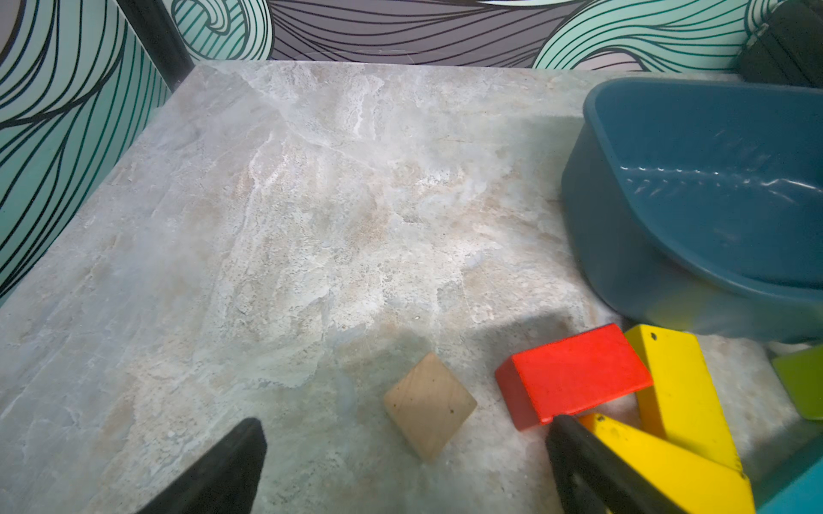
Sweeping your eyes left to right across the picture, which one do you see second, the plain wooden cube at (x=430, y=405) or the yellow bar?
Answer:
the yellow bar
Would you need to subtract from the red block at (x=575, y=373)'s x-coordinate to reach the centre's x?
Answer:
yes
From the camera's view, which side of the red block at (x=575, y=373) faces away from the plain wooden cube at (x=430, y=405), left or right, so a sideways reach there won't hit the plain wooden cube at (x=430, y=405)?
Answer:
right
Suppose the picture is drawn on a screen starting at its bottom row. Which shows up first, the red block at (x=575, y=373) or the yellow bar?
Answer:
the yellow bar
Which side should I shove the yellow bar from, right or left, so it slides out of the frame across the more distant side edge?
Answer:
right
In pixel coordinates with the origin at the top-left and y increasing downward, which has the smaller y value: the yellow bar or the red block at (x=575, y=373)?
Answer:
the red block
